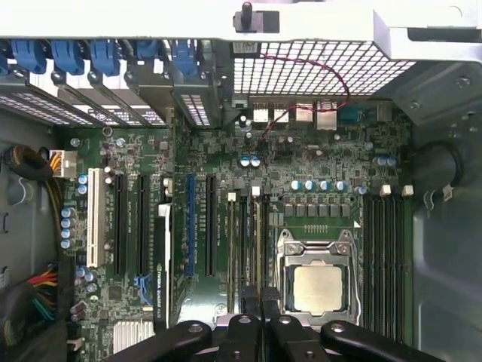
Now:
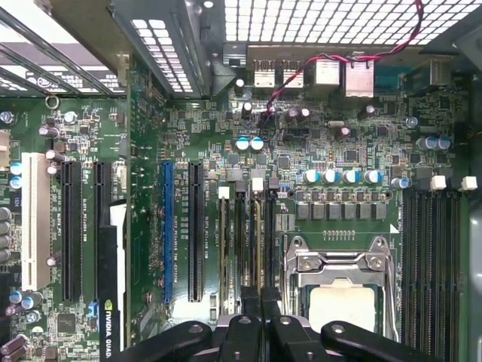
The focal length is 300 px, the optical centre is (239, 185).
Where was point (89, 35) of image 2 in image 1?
[153, 100]
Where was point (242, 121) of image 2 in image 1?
[244, 145]
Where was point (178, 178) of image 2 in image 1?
[197, 186]
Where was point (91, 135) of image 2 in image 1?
[135, 155]
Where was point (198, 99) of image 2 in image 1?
[212, 129]
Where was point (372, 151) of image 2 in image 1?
[340, 167]
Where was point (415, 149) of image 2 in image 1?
[372, 165]
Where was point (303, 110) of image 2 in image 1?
[289, 138]
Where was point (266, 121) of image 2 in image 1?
[262, 145]
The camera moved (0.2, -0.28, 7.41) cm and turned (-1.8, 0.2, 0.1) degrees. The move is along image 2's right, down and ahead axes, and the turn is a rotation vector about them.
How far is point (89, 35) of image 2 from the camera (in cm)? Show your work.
Match in image 1: (153, 100)
Lens distortion: small
Corrected for the turn = (153, 100) rotated by (1.8, -0.2, -0.1) degrees = (151, 90)
Parallax in x = 151 - 89 = 62 px
Pixels from centre = 151 - 239 = -88 px
Depth = (focal length * move right - pixels from centre * move ahead) / parallax = (300 * 0.2 - (-88) * 7.41) / 62 = (60 - (-652.08)) / 62 = 712.08 / 62 = 11.5 cm
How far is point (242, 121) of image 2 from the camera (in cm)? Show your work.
Match in image 1: (244, 145)
Lens distortion: small
Corrected for the turn = (244, 145) rotated by (1.8, -0.2, -0.1) degrees = (243, 135)
Parallax in y = 135 - 121 = 14 px
Pixels from centre = 135 - 185 = -50 px
Depth = (focal length * move down - pixels from centre * move ahead) / parallax = (300 * (-0.28) - (-50) * 7.41) / 14 = (-84 - (-370.5)) / 14 = 286.5 / 14 = 20.5 cm
